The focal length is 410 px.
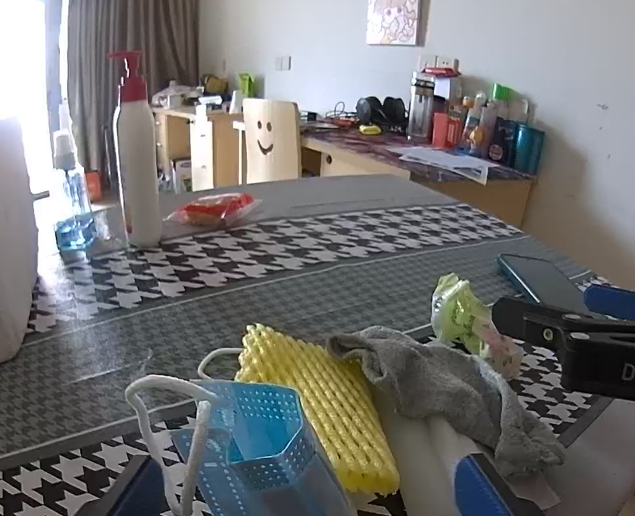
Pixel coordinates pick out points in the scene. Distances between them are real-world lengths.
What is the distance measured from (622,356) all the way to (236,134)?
1.921m

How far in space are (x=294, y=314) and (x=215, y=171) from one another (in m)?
1.707

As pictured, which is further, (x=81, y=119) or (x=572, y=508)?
(x=81, y=119)

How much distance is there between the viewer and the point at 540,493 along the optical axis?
15.4 centimetres

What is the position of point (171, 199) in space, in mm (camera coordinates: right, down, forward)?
(-194, -85, 521)

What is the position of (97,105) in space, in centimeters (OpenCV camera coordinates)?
(-188.1, -145.3, 303.0)

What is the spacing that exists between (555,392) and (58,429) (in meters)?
0.309

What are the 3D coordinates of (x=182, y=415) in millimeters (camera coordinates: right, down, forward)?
(-71, 80, 191)

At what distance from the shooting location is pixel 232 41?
8.947 feet

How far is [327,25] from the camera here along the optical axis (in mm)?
1813

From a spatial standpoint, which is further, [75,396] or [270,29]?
[270,29]

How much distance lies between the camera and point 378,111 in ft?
4.470

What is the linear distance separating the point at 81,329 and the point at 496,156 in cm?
118.8

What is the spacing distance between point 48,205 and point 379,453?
3.667 meters

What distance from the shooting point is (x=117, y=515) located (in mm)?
66

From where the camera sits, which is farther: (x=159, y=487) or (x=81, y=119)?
(x=81, y=119)

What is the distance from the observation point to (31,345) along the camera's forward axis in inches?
9.14

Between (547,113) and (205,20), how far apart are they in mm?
3106

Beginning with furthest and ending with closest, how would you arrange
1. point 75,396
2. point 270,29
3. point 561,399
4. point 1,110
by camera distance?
point 1,110
point 270,29
point 561,399
point 75,396

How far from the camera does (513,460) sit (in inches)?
5.94

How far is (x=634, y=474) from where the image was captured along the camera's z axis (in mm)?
161

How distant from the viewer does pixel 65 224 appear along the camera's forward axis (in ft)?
1.208

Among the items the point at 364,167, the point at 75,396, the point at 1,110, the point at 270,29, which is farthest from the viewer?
the point at 1,110
